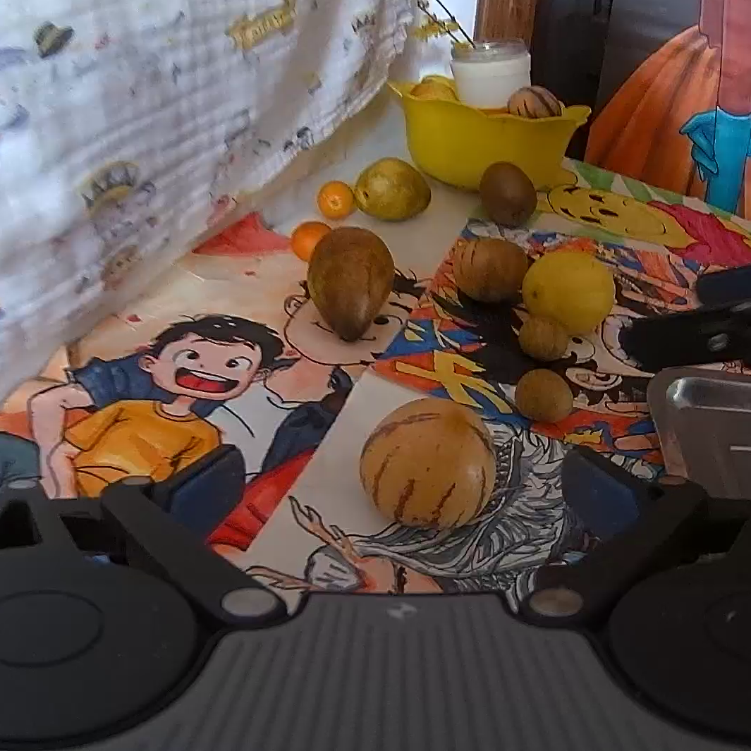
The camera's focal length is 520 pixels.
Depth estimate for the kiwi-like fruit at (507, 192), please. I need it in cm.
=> 44.0
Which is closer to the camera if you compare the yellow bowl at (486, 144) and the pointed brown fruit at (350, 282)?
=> pointed brown fruit
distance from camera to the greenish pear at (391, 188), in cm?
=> 42.4
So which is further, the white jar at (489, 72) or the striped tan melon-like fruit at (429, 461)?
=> white jar
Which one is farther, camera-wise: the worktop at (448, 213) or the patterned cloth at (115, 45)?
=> worktop
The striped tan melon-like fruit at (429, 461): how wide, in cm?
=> 5.0
